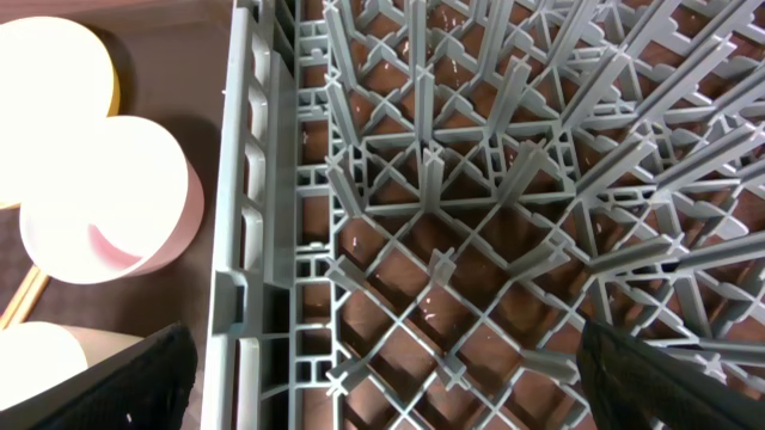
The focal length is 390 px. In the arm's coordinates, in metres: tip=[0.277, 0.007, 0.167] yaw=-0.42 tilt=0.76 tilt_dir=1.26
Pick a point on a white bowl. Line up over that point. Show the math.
White bowl: pixel (97, 204)
Where the gripper would land: (405, 348)
Gap right in the image ≈ -0.236 m
Gap up in the image ≈ 0.102 m
Image right, in the arm's axes = (cos(yaw), sin(yaw)) = (cos(-0.42), sin(-0.42)) = (0.913, -0.408)
Image up, in the arm's axes = (-sin(yaw), cos(yaw)) = (0.408, 0.913)
Move = gap right · image right + gap up · image up = -0.236 · (0.913, -0.408) + 0.102 · (0.408, 0.913) = (-0.174, 0.189) m
New position = tip + move = (0.277, 0.007) + (-0.174, 0.189) = (0.103, 0.196) m
Distance to move = √((-0.174)² + 0.189²) = 0.257 m
Lined up to begin with (within 0.02 m)? 0.257 ≥ 0.02, so no
